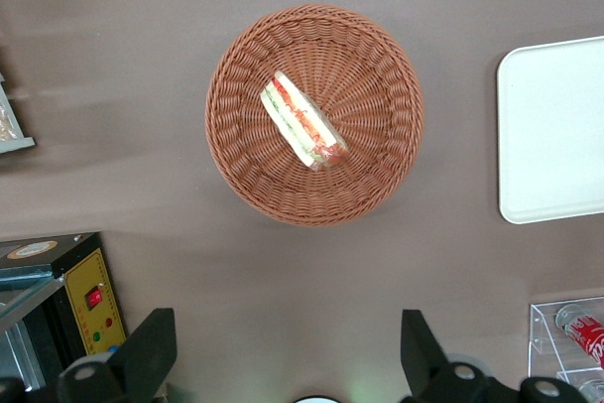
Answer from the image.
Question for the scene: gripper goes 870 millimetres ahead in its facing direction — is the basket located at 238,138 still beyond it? No
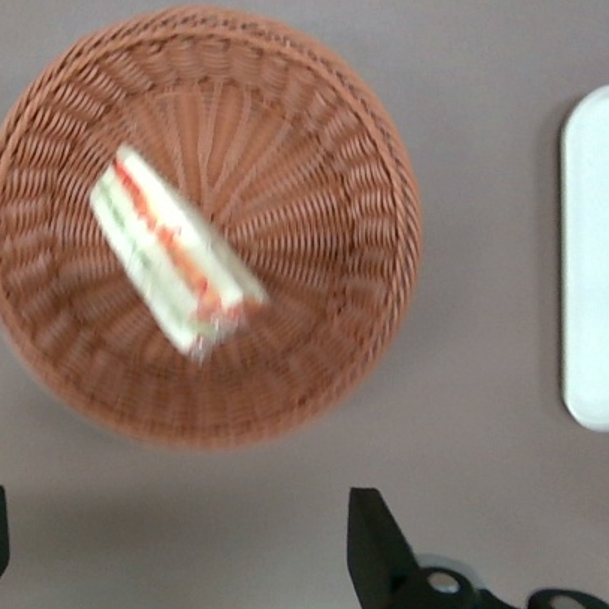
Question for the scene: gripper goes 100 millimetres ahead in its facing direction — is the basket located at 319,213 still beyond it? Yes
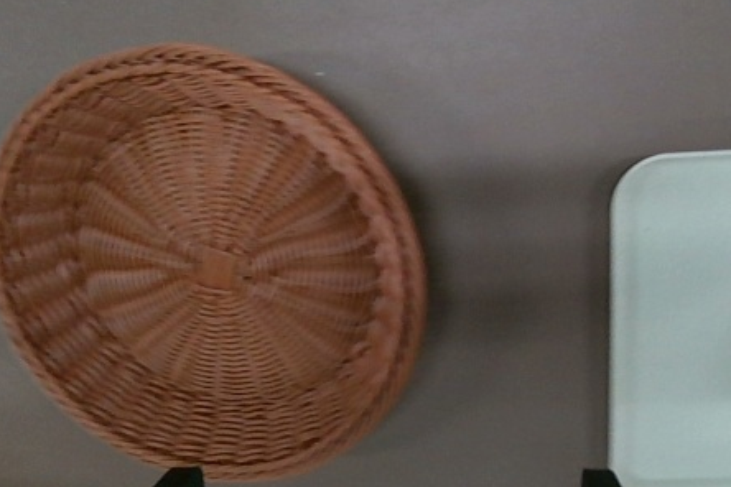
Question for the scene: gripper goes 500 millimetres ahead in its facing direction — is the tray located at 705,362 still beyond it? No
